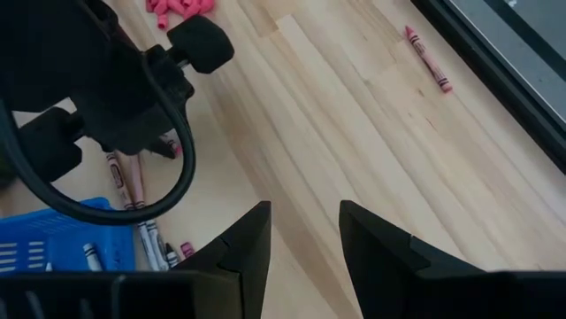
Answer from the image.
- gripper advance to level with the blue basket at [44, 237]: 14 centimeters
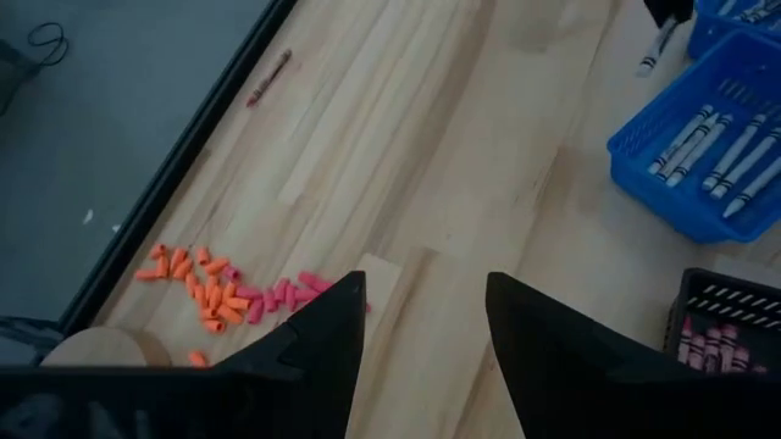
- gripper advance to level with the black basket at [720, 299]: 14 centimeters
